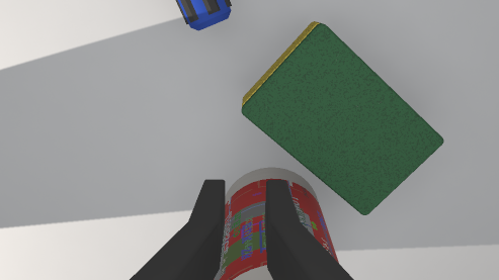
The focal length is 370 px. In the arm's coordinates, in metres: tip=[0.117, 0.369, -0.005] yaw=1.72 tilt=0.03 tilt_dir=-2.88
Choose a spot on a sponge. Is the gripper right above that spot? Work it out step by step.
Sponge: pixel (339, 119)
Going straight down, the gripper lands at: (247, 134)
Error right in the image ≈ 0.047 m
Error up in the image ≈ 0.018 m
Image right, in the arm's axes = (cos(yaw), sin(yaw)) = (cos(1.72), sin(1.72)) = (-0.149, 0.989)
Image up, in the arm's axes = (-sin(yaw), cos(yaw)) = (-0.989, -0.149)
Move = error right × image right + error up × image up = 0.047 × (-0.149, 0.989) + 0.018 × (-0.989, -0.149) = (-0.025, 0.044) m
Goal = tip + move = (0.117, 0.369) + (-0.025, 0.044) = (0.092, 0.413) m
Length of the move = √((-0.025)² + 0.044²) = 0.051 m
Lined up (within 0.02 m)? 0.051 ≥ 0.02, so no
